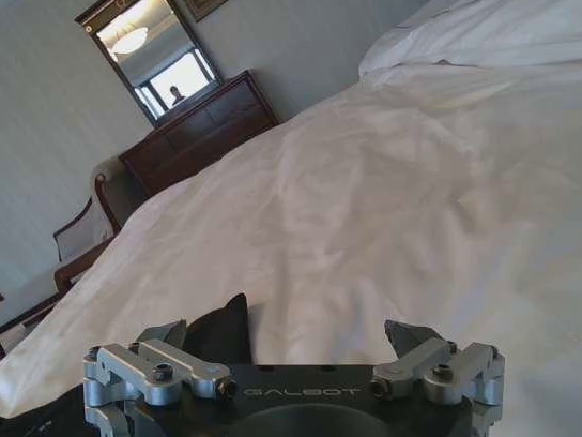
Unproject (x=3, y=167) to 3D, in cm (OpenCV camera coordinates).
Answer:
(-254.8, -45.3, 357.1)

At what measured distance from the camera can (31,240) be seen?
380.4 cm

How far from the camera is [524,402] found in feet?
0.672

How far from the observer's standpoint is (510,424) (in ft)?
0.661

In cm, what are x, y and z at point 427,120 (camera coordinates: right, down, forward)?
(19.4, -13.9, 61.5)

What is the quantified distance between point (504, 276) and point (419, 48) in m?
0.844

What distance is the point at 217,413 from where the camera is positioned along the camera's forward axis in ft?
0.359

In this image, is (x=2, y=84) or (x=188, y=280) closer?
(x=188, y=280)

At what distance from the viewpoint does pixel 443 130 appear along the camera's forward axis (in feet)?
1.836

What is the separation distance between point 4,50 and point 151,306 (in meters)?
3.709

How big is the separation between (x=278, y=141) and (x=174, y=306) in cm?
72.4

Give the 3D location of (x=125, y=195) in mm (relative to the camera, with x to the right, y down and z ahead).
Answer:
(-1295, -179, 3221)

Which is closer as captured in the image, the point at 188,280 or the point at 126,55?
the point at 188,280

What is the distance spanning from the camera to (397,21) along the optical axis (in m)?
3.272

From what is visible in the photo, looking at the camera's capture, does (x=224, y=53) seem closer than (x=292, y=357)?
No

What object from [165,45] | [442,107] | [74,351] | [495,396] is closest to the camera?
[495,396]

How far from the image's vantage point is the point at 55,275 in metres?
1.791

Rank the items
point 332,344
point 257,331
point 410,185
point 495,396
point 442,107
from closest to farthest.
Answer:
1. point 495,396
2. point 332,344
3. point 257,331
4. point 410,185
5. point 442,107

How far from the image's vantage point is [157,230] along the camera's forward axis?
0.988 m

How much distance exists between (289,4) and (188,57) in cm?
87.0

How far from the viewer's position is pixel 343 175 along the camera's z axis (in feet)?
2.021

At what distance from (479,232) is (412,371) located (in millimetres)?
213

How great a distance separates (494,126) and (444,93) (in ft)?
0.779
